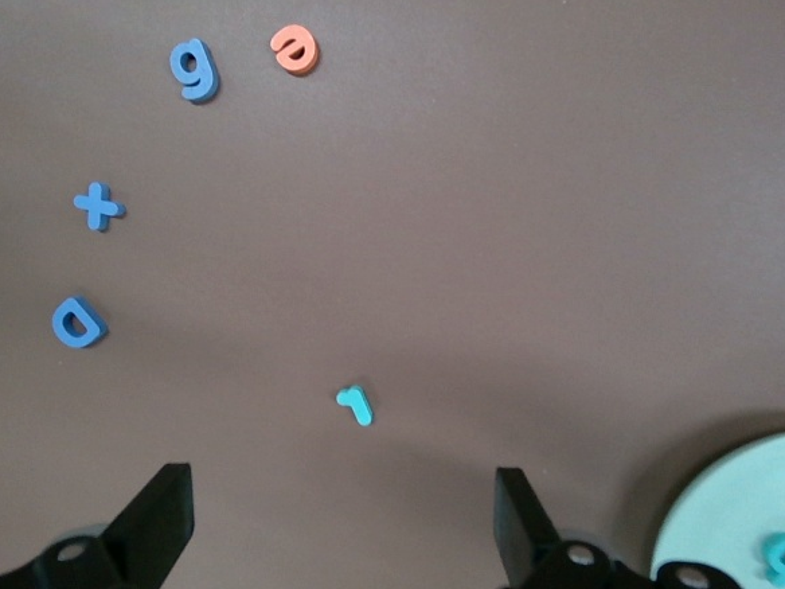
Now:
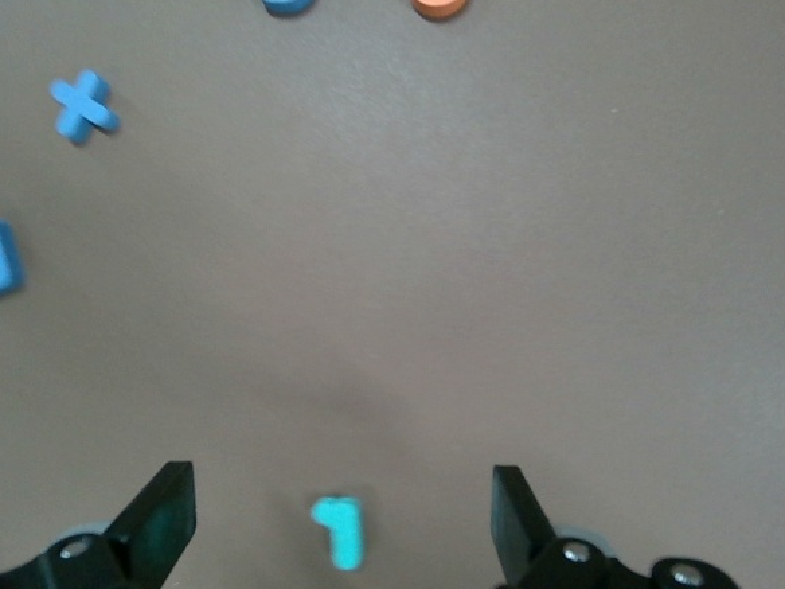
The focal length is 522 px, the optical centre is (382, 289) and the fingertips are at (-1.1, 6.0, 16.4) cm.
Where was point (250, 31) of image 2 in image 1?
[186, 119]
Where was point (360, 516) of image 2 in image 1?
[365, 395]
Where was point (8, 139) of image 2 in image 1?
[59, 243]
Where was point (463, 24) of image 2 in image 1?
[321, 71]
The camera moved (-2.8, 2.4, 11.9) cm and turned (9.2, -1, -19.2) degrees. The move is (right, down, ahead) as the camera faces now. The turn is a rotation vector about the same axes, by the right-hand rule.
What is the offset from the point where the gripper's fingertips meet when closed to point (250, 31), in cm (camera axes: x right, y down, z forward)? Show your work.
Match in image 1: (186, 119)
Lens distortion: small
Corrected for the turn = (186, 119) rotated by (-9.2, 1, 19.2) degrees = (255, 157)
Parallax in y = 157 - 31 = 126 px
Pixels from centre = 157 - 289 = -132 px
Depth = (focal length * move down - pixels from centre * move ahead) / parallax = (522 * 2.4 - (-132) * 11.9) / 126 = (1252.8 - (-1570.8)) / 126 = 2823.6 / 126 = 22.4 cm
Right of the camera = (x - centre x) * depth / focal length = (250 - 382) * 22.4 / 522 = -5.7 cm
Down from the camera = (y - centre y) * depth / focal length = (31 - 289) * 22.4 / 522 = -11.1 cm
From the fingertips = (right, down, depth) - fingertips = (-5.7, -11.1, 22.4) - (-1.1, 6.0, 16.4) = (-4.6, -17.1, 6.0) cm
Between the fingers? no
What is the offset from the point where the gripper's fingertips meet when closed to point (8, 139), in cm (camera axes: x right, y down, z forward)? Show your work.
Match in image 1: (59, 243)
Lens distortion: small
Corrected for the turn = (59, 243) rotated by (-9.2, 1, 19.2) degrees = (95, 226)
Parallax in x = 95 - 8 = 87 px
Pixels from centre = 95 - 382 = -287 px
Depth = (focal length * move right - pixels from centre * move ahead) / parallax = (522 * (-2.8) - (-287) * 11.9) / 87 = (-1461.6 - (-3415.3)) / 87 = 1953.7 / 87 = 22.5 cm
Right of the camera ≈ -16.3 cm
Down from the camera ≈ -6.6 cm
From the fingertips = (right, down, depth) - fingertips = (-16.3, -6.6, 22.5) - (-1.1, 6.0, 16.4) = (-15.2, -12.6, 6.1) cm
Between the fingers? no
